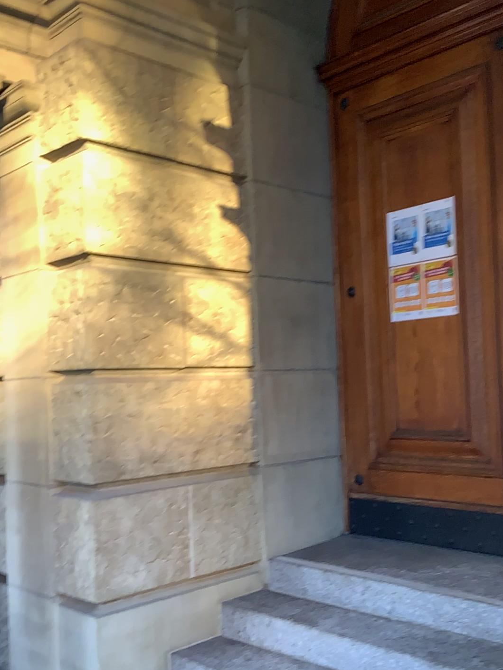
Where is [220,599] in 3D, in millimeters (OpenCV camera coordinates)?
(-155, 1320, 3737)

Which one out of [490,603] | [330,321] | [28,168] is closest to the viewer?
[490,603]

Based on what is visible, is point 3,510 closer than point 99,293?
No

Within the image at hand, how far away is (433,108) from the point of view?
13.1ft

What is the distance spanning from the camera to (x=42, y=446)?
3572 mm

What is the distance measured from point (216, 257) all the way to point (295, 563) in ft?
5.33

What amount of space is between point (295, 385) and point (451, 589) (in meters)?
1.43

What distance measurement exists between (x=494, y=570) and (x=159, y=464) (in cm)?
162

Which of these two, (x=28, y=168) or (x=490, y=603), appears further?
(x=28, y=168)

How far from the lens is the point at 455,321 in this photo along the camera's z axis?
3840 millimetres

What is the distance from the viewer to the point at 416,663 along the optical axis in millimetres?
2863

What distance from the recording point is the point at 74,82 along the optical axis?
3.55 m

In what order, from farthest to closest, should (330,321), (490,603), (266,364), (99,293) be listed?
(330,321), (266,364), (99,293), (490,603)

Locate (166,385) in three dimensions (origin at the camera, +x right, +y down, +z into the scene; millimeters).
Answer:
(-404, 244, 3630)

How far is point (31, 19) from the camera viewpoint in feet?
11.8

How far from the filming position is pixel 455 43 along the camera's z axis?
3.84 m

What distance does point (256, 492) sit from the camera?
395cm

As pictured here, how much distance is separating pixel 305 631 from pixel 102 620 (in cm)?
89

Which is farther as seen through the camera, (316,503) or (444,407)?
(316,503)

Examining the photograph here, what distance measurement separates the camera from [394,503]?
410 centimetres

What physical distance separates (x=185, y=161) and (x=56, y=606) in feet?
7.30

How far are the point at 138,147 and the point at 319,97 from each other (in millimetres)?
1372

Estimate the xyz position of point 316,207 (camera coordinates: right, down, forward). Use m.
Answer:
(0.38, -0.74, 4.41)
